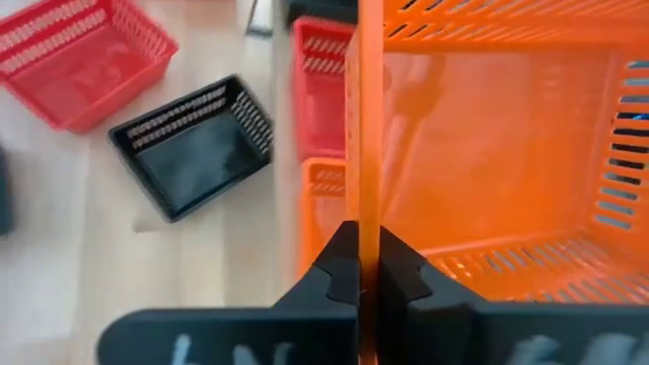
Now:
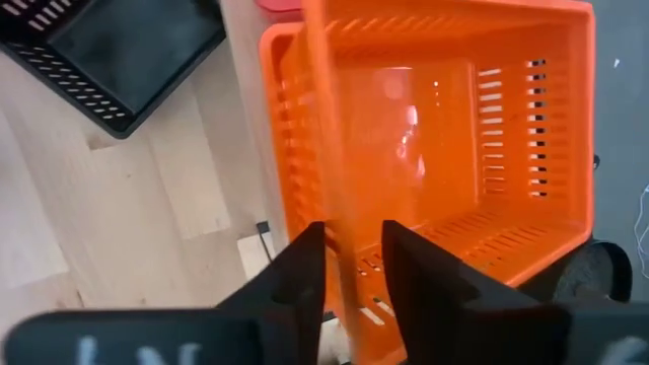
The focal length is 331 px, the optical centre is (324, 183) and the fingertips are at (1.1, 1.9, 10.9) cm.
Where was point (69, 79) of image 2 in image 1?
[145, 180]
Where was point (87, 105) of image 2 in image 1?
[155, 196]
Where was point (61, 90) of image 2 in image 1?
[142, 184]
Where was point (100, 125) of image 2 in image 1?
[158, 211]
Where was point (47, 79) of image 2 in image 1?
[135, 176]
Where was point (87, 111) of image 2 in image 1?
[154, 200]
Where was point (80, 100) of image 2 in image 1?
[151, 192]
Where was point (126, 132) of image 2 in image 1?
[175, 218]
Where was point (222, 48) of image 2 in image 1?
[257, 174]
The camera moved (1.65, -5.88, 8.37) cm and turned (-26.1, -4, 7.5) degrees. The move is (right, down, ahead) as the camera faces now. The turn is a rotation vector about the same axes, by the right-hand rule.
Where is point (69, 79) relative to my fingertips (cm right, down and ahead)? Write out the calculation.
In image 1: (145, 180)
Lens distortion: small
Corrected for the turn = (145, 180) rotated by (26.1, 4, -7.5) degrees = (149, 46)
Disparity in x = 149 − 69 = 80 px
Pixels from centre = 149 − 324 = -175 px
Depth = (focal length × move right − pixels from centre × move ahead) / disparity = (331 × 1.65 − (-175) × 8.37) / 80 = (546.15 − (-1464.75)) / 80 = 2010.9 / 80 = 25.1 cm
Right of the camera ≈ -19.6 cm
Down from the camera ≈ -8.0 cm
From the fingertips = (right, down, depth) − fingertips = (-19.6, -8.0, 25.1) − (1.1, 1.9, 10.9) = (-20.7, -9.9, 14.2) cm
Between the fingers? no
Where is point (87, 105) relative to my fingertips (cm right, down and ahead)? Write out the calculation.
In image 1: (155, 196)
Lens distortion: small
Corrected for the turn = (155, 196) rotated by (26.1, 4, -7.5) degrees = (165, 62)
Disparity in x = 165 − 87 = 78 px
Pixels from centre = 165 − 324 = -159 px
Depth = (focal length × move right − pixels from centre × move ahead) / disparity = (331 × 1.65 − (-159) × 8.37) / 78 = (546.15 − (-1330.83)) / 78 = 1876.98 / 78 = 24.1 cm
Right of the camera ≈ -17.5 cm
Down from the camera ≈ -5.7 cm
From the fingertips = (right, down, depth) − fingertips = (-17.5, -5.7, 24.1) − (1.1, 1.9, 10.9) = (-18.6, -7.6, 13.2) cm
Between the fingers? no
